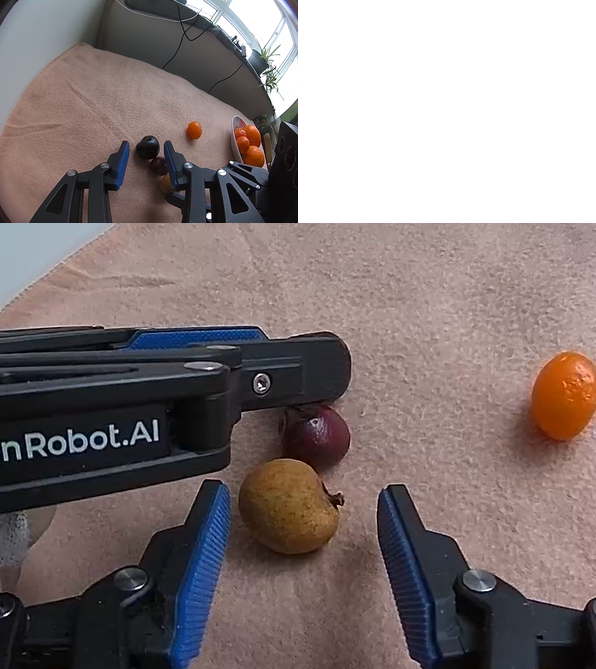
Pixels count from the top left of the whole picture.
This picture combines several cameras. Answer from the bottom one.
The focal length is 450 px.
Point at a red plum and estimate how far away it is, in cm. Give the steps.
Position in the image: (316, 436)
Edge pixels: (281, 438), (350, 438)
Size in the image = 350 - 281 = 69 px
Actual size: about 2.2 cm
Depth = focal length * actual size / size in the image = 450 * 2.2 / 69 = 14.3 cm
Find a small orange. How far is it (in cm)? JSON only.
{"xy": [565, 394], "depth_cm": 12.0}
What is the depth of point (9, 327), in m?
0.234
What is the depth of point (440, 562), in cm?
8.3
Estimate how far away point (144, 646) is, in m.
0.062
